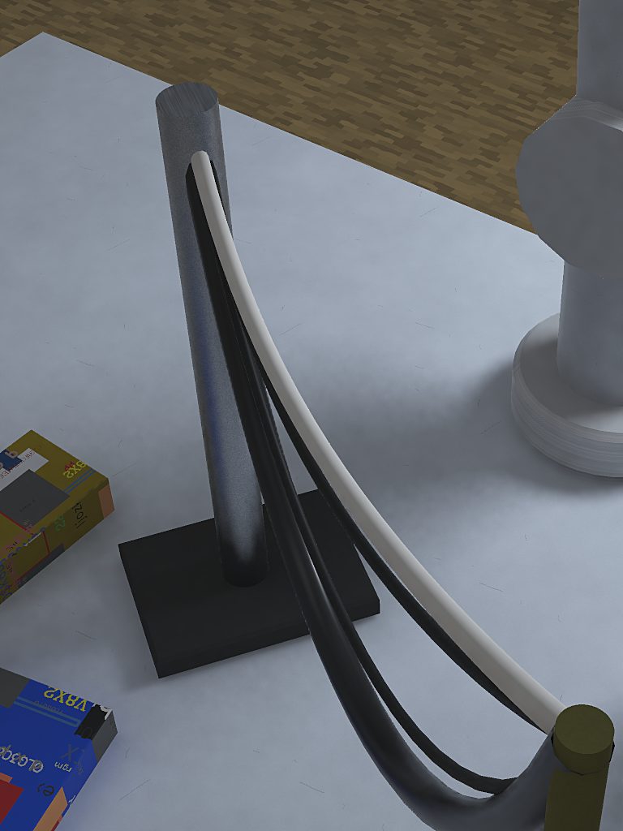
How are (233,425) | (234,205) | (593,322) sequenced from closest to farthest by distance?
1. (233,425)
2. (593,322)
3. (234,205)

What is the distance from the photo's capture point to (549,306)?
3.136 feet

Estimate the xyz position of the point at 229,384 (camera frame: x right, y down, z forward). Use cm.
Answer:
(-3.7, -1.4, 68.5)

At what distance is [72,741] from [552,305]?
42.4 cm

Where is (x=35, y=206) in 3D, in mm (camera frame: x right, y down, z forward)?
(-195, -147, 1062)

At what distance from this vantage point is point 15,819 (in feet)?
2.25

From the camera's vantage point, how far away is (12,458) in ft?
2.76

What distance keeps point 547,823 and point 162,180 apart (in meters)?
0.80

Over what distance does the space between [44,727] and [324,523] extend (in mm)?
187

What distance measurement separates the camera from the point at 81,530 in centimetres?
83.1

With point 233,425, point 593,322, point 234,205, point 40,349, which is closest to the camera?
point 233,425

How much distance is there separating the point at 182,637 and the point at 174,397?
0.641 feet

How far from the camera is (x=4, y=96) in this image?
46.01 inches

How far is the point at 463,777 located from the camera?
1.397 feet

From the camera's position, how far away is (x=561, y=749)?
12.42 inches

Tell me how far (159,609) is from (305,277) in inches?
11.64

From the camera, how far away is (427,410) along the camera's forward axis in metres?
0.89

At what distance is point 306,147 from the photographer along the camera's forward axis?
3.601 feet

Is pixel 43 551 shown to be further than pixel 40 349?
No

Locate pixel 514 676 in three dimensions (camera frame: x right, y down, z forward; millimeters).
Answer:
(48, 61, 353)

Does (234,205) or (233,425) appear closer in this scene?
(233,425)

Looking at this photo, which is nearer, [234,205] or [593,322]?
[593,322]

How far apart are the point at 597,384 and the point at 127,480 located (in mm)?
271
